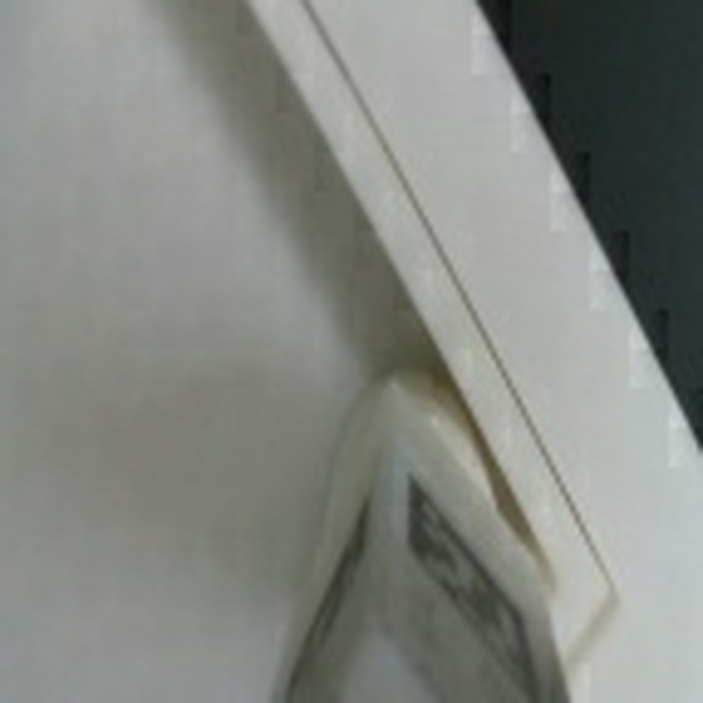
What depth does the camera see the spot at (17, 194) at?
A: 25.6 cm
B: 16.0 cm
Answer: B
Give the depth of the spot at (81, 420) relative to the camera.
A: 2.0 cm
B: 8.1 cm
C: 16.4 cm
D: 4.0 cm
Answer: C
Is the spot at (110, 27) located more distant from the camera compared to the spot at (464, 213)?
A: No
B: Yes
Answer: B
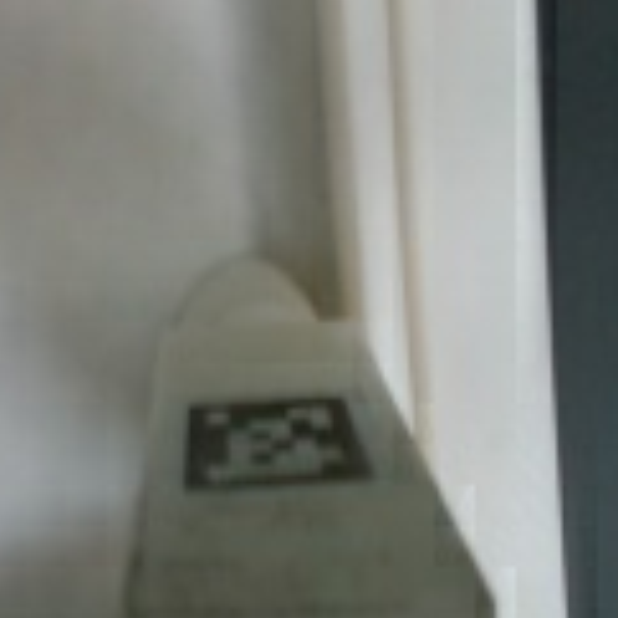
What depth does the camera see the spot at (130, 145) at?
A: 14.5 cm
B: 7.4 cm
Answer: A
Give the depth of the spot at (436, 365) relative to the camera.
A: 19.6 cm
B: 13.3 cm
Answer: B
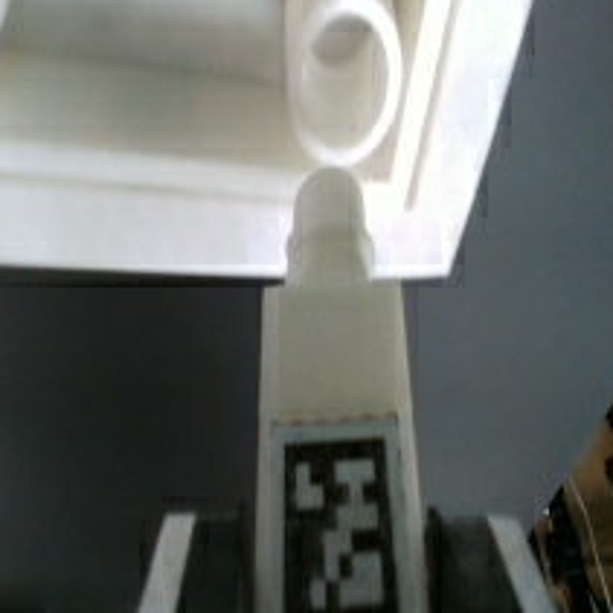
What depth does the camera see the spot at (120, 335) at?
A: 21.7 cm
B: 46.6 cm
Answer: A
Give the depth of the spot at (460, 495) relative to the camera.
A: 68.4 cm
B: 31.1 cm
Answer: B
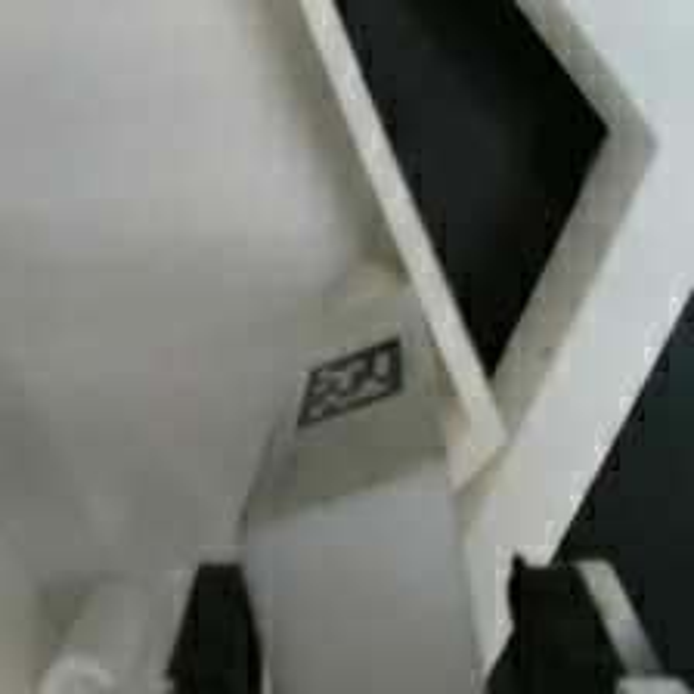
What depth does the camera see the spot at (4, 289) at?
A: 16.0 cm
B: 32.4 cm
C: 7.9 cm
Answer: A
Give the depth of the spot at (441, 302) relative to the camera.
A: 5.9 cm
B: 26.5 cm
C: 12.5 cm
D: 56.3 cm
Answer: C
